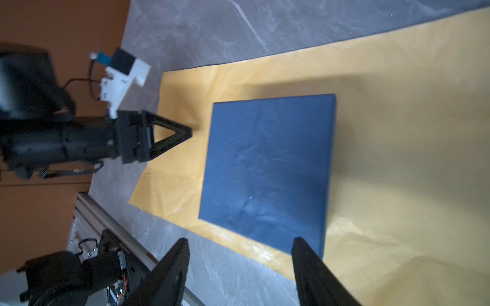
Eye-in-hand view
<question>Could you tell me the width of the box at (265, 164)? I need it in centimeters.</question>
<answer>13</answer>
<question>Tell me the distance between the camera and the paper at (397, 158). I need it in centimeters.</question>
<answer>18</answer>
